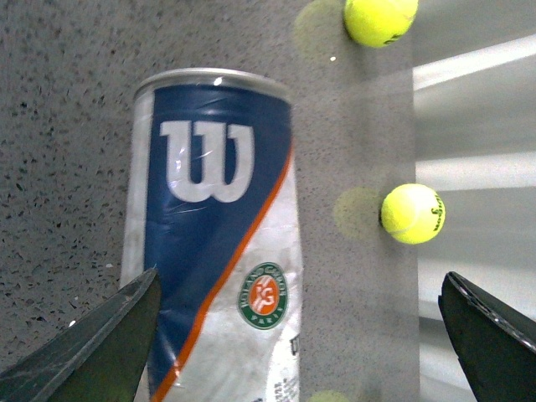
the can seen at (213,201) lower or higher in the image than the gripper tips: higher
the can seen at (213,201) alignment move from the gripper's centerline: 28 millimeters to the left, 10 millimeters up
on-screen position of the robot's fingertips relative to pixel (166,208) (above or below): below
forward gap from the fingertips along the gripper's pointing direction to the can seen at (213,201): 31 millimeters
